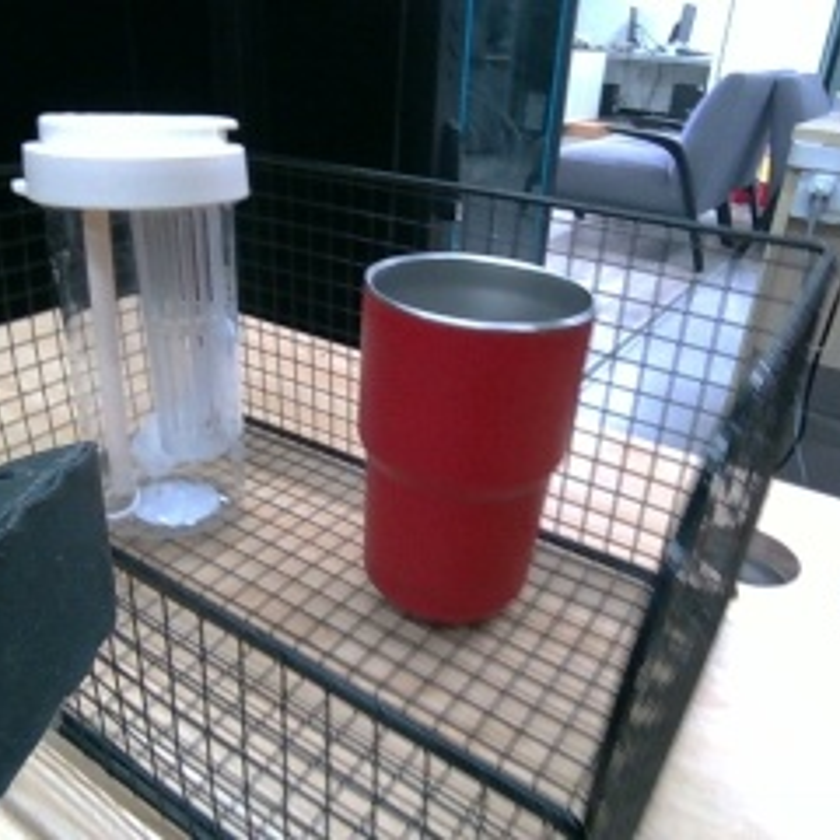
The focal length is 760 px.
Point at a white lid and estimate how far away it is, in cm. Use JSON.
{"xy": [110, 162], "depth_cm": 26.9}
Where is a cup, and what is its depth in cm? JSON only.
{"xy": [470, 498], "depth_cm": 27.2}
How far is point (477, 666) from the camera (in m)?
0.296
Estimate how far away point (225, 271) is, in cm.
31.6
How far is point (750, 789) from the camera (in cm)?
25.9
